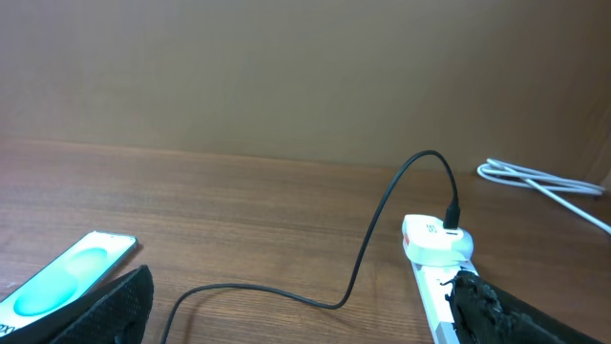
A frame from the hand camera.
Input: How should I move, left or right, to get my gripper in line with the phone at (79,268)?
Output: Left.
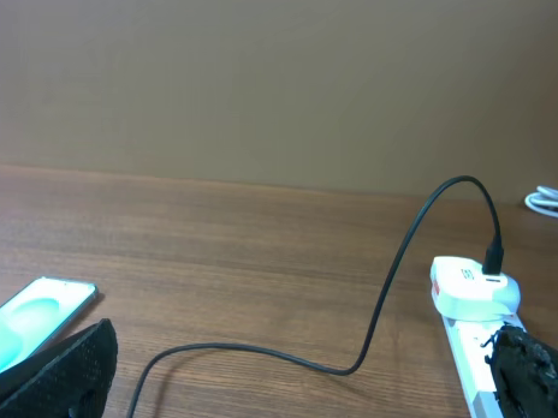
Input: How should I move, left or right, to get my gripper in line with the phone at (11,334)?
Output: Left.
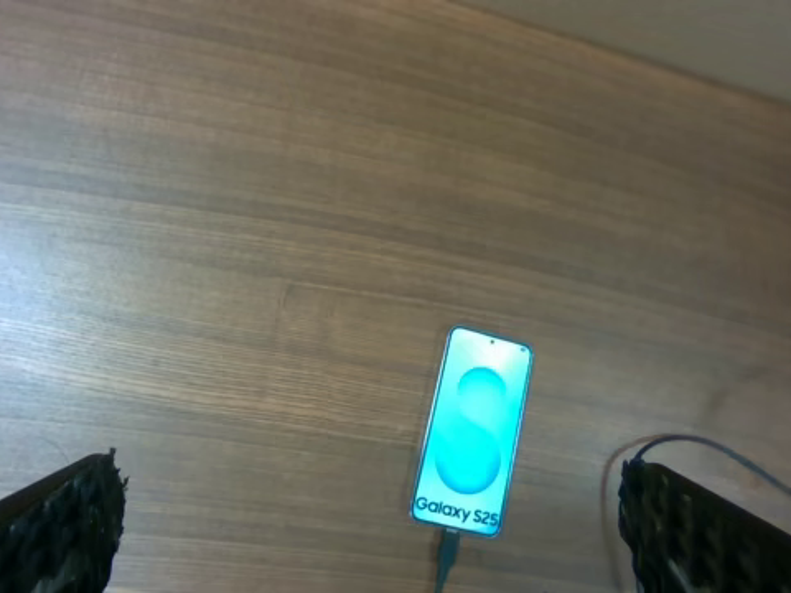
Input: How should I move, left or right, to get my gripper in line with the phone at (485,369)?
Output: Right.
